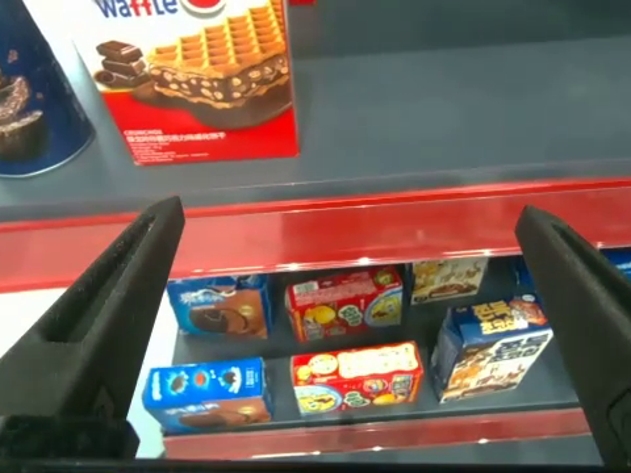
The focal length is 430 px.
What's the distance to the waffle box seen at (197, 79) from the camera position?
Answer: 20.3cm from the camera.
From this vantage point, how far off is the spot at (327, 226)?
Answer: Around 23.0cm.
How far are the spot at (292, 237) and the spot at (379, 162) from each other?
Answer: That's roughly 6.3cm.
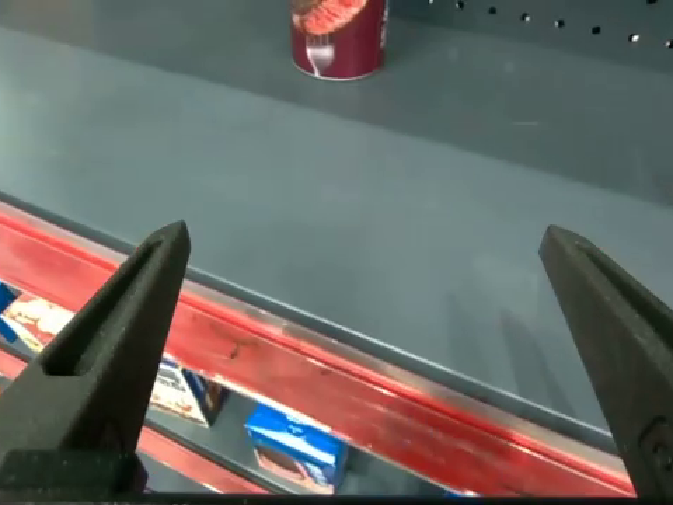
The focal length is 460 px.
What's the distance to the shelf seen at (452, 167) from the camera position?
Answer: 21.8cm from the camera.
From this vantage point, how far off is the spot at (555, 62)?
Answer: Around 27.0cm.
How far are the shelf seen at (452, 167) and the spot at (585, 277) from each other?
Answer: That's roughly 12.6cm.
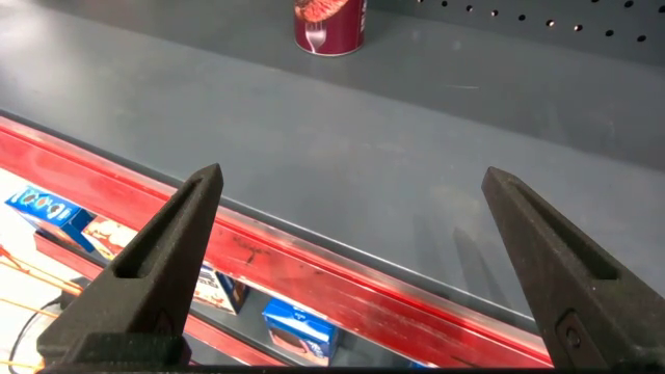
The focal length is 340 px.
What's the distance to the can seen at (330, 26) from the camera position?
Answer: 26.3cm from the camera.
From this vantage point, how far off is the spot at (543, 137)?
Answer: Around 20.5cm.
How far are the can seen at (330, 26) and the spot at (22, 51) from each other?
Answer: That's roughly 25.4cm.
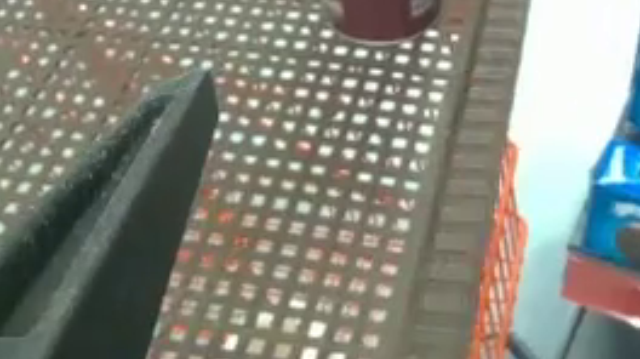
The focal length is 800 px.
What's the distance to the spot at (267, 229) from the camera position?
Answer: 35.0cm from the camera.
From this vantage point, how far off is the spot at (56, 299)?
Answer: Around 8.9cm.
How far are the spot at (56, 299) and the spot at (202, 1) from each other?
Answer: That's roughly 38.1cm.
